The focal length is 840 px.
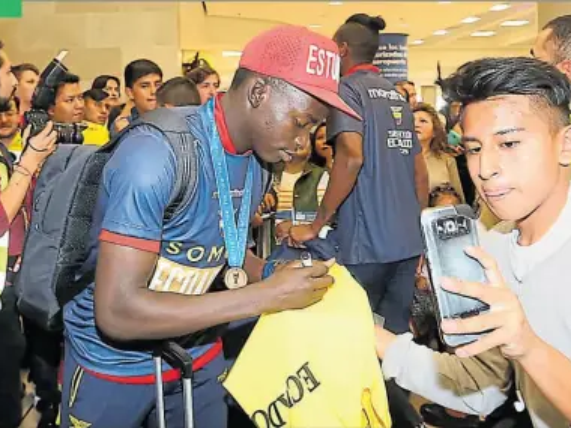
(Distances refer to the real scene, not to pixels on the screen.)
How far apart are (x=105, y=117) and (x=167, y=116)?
442cm

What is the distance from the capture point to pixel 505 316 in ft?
3.72

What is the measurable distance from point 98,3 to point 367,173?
6.04 meters

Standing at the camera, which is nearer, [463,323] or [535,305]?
[463,323]

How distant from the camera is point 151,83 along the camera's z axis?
16.7 ft

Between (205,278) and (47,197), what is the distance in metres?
0.46

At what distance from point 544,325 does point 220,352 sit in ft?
3.70

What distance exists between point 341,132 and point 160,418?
1942mm

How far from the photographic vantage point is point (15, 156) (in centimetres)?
393

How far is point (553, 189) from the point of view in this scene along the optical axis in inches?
56.4

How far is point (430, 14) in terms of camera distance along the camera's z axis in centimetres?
1521

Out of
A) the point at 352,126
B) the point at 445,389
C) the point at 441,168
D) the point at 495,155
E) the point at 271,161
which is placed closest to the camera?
the point at 495,155

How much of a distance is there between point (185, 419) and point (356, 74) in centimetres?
230

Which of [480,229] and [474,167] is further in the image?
[480,229]

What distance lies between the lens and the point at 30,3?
883 centimetres

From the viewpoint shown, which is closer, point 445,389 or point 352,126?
point 445,389

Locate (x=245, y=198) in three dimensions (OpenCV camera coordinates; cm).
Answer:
(-10, -4, 209)

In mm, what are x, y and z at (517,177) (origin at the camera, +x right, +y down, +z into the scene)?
(392, -61, 1386)

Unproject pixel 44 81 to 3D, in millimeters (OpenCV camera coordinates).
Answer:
(-1026, -565, 3657)

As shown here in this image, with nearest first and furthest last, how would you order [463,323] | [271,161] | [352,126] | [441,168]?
[463,323] → [271,161] → [352,126] → [441,168]

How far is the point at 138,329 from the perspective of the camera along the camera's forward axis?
70.9 inches

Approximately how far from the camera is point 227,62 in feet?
63.0

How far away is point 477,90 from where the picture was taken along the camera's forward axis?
1429mm
